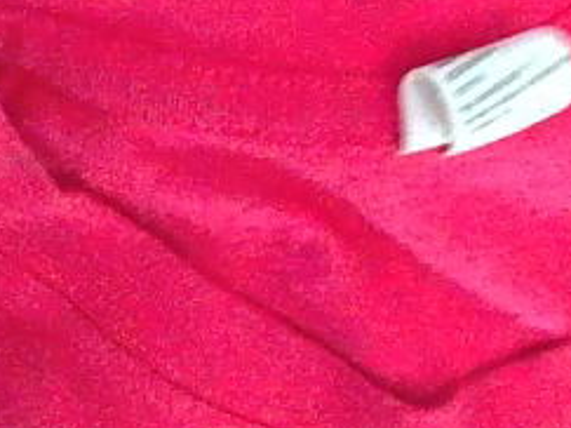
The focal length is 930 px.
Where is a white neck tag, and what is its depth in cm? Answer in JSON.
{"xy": [489, 92], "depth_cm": 14.7}
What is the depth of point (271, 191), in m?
0.16
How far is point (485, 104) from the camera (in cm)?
14.7
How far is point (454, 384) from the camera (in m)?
0.19
